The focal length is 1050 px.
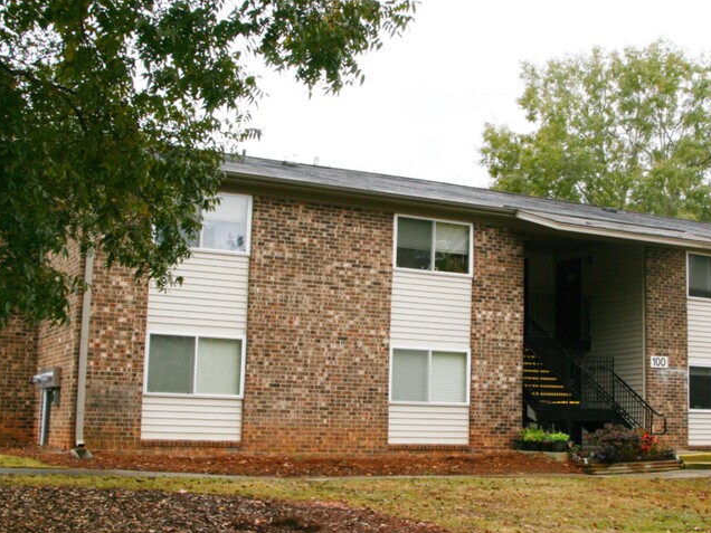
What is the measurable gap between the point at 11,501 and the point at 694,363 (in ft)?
58.1

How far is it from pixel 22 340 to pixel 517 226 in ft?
35.5

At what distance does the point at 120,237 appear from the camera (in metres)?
11.8

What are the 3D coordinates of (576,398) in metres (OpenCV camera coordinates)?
(5.11, 3.06, 23.87)

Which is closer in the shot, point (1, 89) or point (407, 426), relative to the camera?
point (1, 89)

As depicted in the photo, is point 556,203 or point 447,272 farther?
point 556,203

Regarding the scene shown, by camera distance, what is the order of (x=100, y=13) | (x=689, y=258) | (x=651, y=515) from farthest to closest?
(x=689, y=258) > (x=651, y=515) > (x=100, y=13)

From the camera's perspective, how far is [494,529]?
1247 cm

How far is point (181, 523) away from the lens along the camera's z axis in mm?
10943

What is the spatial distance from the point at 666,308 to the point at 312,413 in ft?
30.9

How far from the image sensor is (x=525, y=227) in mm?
22552

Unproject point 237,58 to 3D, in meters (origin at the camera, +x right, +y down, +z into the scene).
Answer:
(-1.18, -2.10, 10.74)

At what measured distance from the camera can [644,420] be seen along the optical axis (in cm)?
2385

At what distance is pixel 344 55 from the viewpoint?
34.2ft

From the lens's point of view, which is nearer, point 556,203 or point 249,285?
point 249,285

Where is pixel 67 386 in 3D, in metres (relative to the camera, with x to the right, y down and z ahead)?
(-5.17, 2.17, 19.51)

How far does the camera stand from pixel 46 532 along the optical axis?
9860 millimetres

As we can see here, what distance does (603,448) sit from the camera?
20.7 meters

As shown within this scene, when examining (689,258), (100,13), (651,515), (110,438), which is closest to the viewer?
(100,13)

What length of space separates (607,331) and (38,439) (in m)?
13.3

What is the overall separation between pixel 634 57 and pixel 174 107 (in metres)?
40.6

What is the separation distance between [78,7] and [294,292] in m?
11.3

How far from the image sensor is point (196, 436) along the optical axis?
1958 cm
